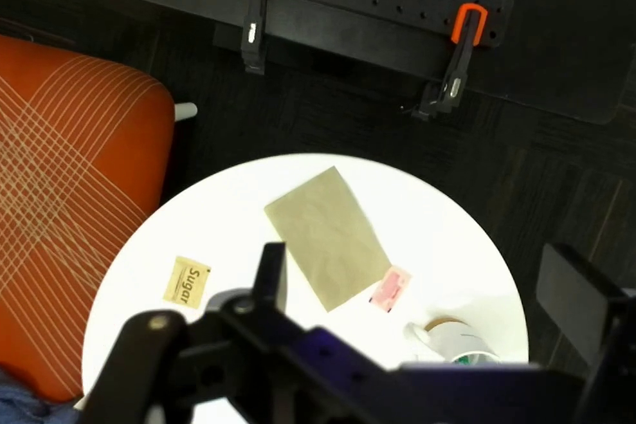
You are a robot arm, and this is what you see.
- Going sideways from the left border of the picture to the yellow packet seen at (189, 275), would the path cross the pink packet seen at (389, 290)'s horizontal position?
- no
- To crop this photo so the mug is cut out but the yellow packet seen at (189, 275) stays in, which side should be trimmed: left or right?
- right
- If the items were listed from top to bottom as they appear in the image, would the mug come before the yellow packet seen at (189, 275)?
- no
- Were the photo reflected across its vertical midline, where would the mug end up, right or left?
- left
